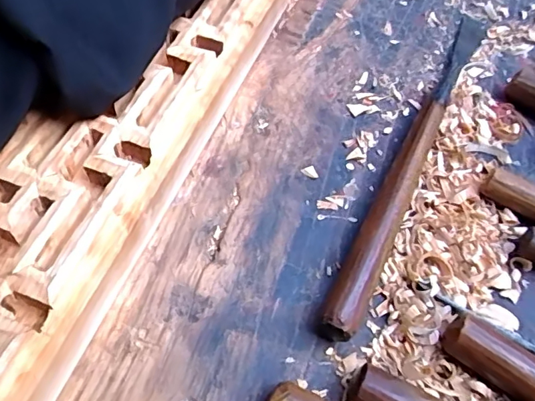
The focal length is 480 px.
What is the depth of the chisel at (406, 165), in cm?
26.7
